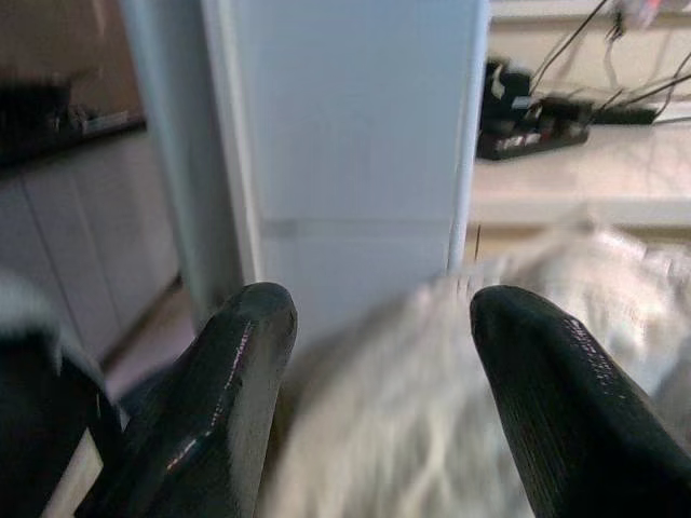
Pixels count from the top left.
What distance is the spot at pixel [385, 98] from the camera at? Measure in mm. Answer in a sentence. The spot at pixel [385, 98] appears at a camera distance of 237 millimeters.
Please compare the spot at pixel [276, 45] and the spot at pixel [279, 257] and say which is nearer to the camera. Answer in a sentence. Of the spot at pixel [276, 45] and the spot at pixel [279, 257], nearest the camera position is the spot at pixel [276, 45].
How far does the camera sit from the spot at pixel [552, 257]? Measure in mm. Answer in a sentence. The photo places the spot at pixel [552, 257] at a depth of 230 millimeters.
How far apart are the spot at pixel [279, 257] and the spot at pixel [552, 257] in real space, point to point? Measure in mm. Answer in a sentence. As the crow flies, the spot at pixel [279, 257] to the spot at pixel [552, 257] is 159 millimeters.
